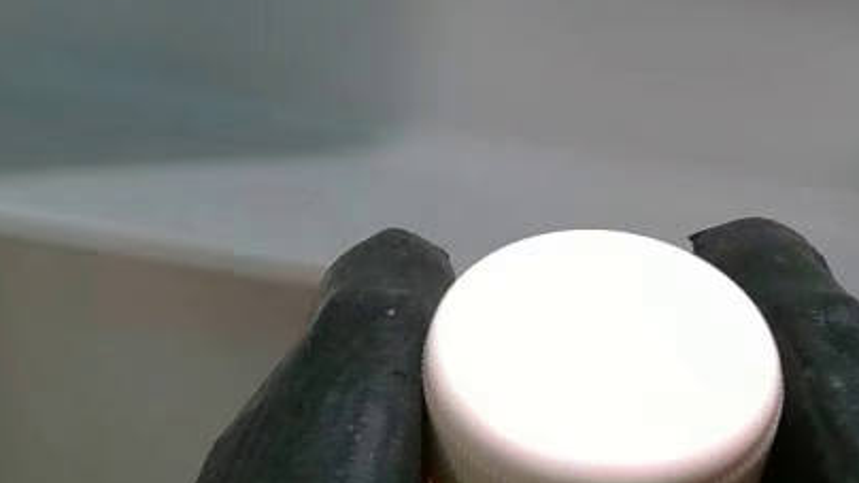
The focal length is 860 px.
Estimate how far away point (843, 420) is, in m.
0.062
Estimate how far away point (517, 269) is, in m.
0.073
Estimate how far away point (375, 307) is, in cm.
7.1
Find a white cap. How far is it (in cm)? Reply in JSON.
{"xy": [602, 371], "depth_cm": 6.4}
